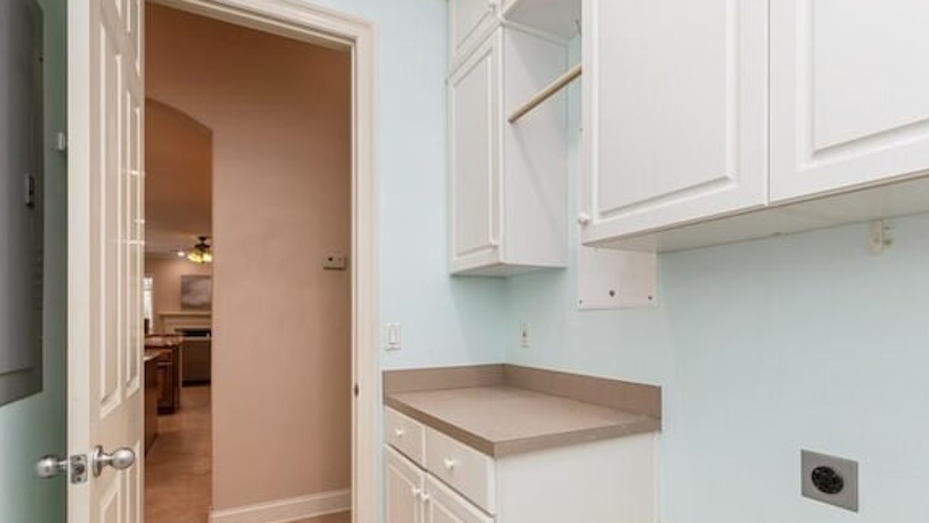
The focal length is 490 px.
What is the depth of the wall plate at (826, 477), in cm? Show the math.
Edge pixels: (801, 450), (858, 511)
Actual size ≈ 18.8 cm
Size in the image = √((858 - 801)² + (511 - 450)²) = 83 px
Distance from the camera = focal length · actual size / size in the image = 490 · 18.8 / 83 = 111.0 cm
